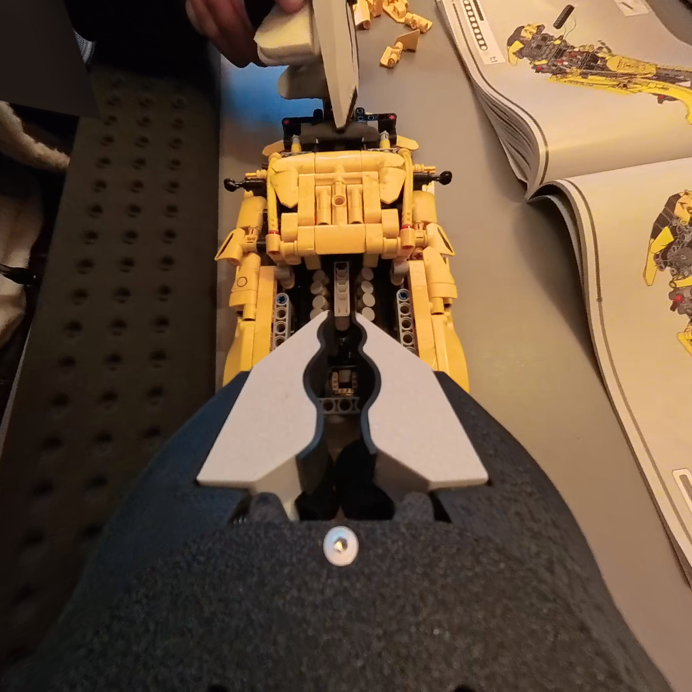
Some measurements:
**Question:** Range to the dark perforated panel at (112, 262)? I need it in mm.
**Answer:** 185 mm

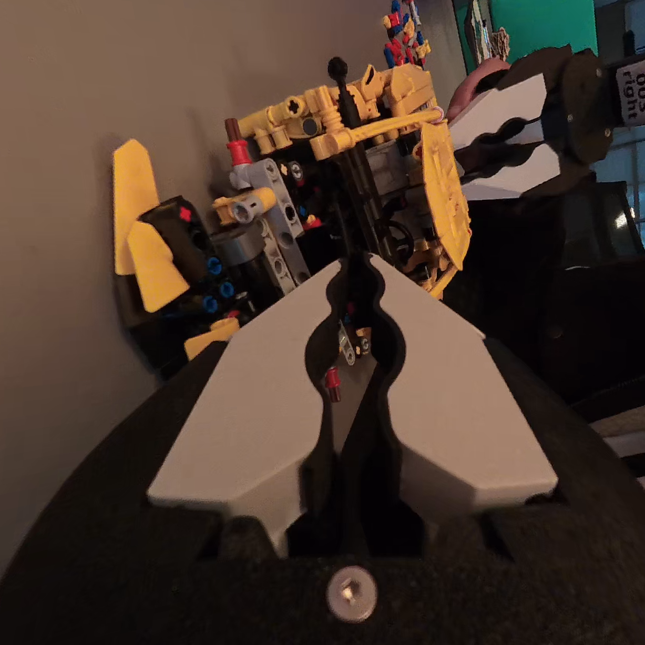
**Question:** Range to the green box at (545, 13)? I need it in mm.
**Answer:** 1082 mm

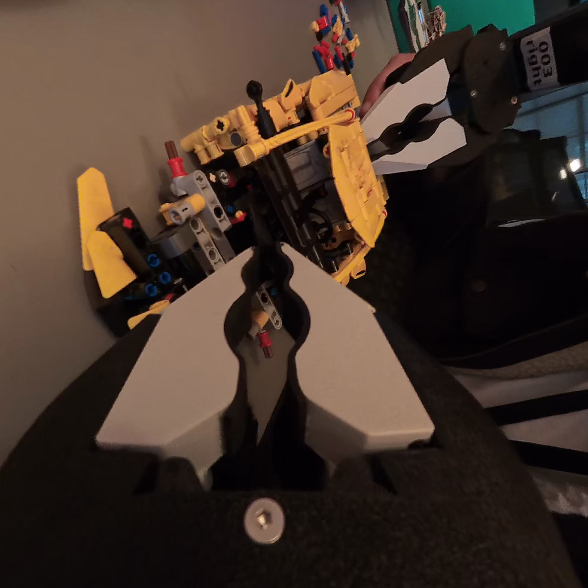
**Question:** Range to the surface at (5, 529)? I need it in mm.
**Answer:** 51 mm

